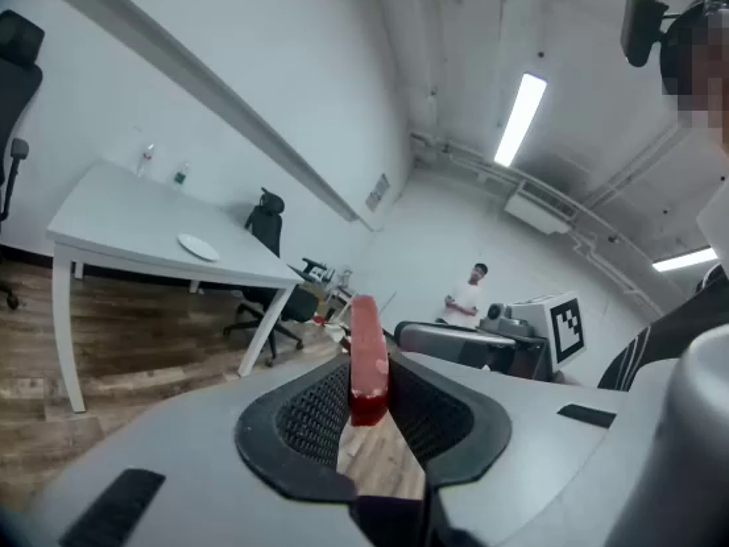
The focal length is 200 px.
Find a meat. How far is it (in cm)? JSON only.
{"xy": [365, 363], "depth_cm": 9.6}
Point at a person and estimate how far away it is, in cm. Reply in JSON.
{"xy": [466, 298], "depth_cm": 250.8}
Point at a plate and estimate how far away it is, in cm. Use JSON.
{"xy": [197, 248], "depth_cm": 57.8}
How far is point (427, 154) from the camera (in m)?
3.054
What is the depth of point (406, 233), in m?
3.402
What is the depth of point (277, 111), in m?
1.168
